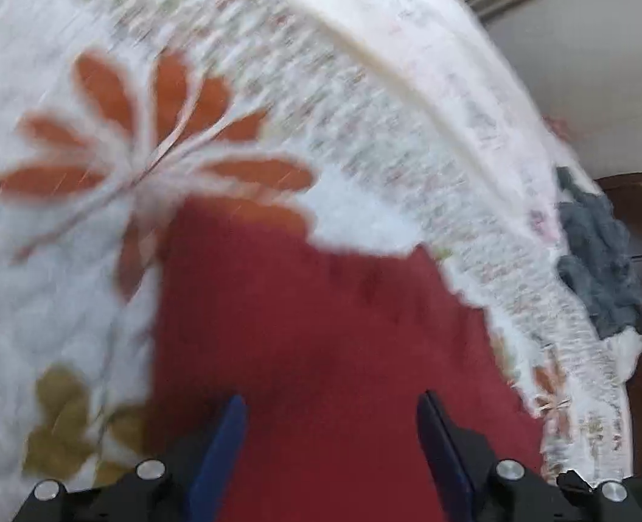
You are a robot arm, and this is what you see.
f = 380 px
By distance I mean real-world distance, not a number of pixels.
**Question:** Please give distance of point (389, 199) from point (149, 474). A rough figure will do.
**Answer:** 10in

**Question:** Between point (204, 233) and point (624, 134), how far is it? A rough figure will do.
**Answer:** 85in

**Question:** Distance from camera: which is greater, point (149, 474) or point (389, 199)?
**Answer:** Point (389, 199)

**Question:** What's the camera's distance to point (624, 134)? A rough figure will do.
**Answer:** 55in

**Question:** What's the depth of point (70, 513) in this frame? A rough figure will do.
**Answer:** 2in

**Question:** What's the distance from my viewpoint to point (497, 228)? A rough figure will do.
**Answer:** 19in

**Question:** Is the camera more than 10in away from point (204, 233)?
**Answer:** No

